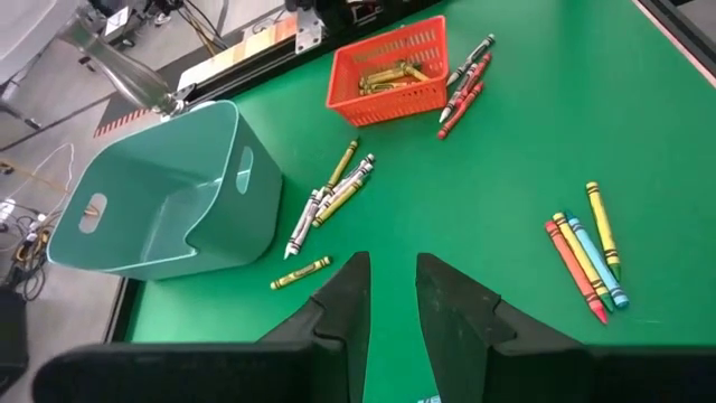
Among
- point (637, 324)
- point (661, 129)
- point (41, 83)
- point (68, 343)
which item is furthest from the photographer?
point (41, 83)

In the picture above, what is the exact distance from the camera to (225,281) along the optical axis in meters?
0.457

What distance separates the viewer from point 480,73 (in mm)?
447

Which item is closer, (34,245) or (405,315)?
(405,315)

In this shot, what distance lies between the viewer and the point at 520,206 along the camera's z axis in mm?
347

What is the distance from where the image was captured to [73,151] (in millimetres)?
3026

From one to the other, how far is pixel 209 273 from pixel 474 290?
1.510 feet

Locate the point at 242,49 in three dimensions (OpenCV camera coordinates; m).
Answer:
(-0.241, -0.314, 0.731)

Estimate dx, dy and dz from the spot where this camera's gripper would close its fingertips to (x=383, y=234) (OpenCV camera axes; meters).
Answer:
(0.014, 0.013, 0.286)

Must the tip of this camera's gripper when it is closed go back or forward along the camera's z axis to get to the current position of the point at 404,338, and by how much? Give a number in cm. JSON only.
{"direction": "forward", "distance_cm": 22.3}

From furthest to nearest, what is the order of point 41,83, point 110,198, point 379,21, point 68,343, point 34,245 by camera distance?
point 41,83 > point 34,245 > point 68,343 > point 379,21 > point 110,198

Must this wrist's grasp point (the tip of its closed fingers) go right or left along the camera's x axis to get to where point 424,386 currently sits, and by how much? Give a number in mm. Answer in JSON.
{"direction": "right", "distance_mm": 44}

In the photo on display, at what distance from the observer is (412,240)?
378 millimetres

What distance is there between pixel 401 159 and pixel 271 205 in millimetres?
169

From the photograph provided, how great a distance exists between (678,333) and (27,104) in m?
5.663

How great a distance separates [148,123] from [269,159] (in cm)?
275.0

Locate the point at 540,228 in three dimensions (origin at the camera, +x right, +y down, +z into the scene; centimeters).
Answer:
(16.4, 2.2, 32.9)

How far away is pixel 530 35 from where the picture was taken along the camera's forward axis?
1.461 ft

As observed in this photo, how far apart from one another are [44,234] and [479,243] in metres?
3.144

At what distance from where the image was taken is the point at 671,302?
0.264 meters

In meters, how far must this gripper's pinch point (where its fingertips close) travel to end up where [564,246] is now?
0.257

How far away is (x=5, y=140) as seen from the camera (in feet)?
12.128

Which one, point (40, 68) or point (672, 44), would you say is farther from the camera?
point (40, 68)

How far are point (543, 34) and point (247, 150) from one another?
385 mm

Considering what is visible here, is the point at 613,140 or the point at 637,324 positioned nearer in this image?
the point at 637,324

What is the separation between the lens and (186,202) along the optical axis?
0.568 meters

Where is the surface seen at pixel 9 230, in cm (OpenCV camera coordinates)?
(-262.7, 18.7, 267.9)
